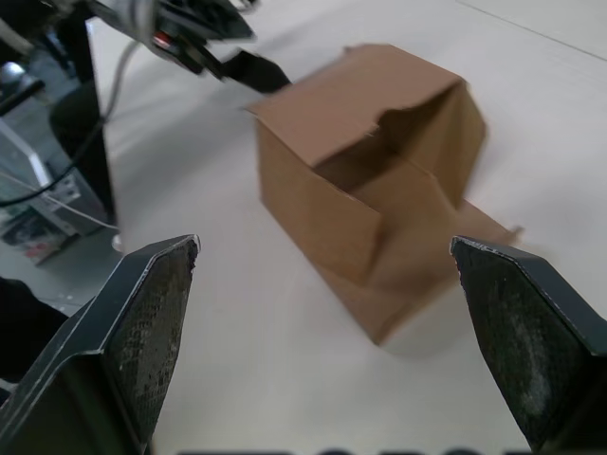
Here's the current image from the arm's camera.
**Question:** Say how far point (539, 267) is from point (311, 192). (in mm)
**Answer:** 135

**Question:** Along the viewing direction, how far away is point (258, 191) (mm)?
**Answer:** 281

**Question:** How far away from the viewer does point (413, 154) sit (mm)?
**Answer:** 237

